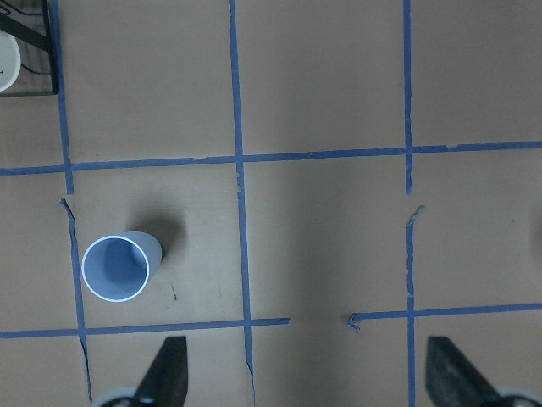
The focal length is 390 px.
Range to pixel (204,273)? 56.9 centimetres
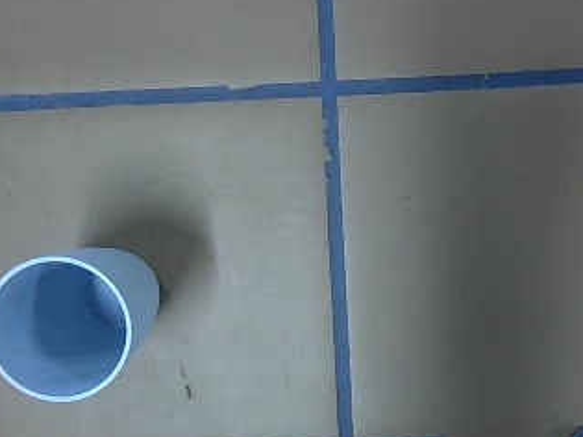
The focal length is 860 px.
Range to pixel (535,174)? 54.3 centimetres
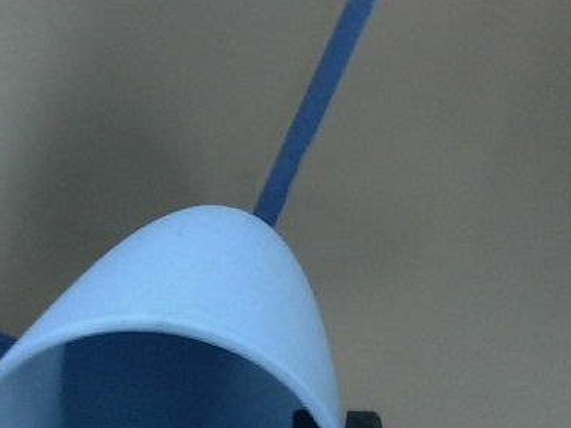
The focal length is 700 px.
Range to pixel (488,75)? 25.8 centimetres
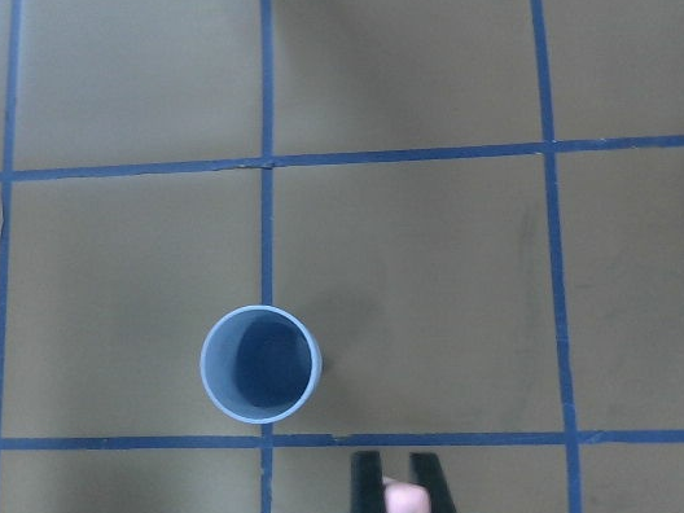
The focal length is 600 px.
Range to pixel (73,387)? 52.1 centimetres
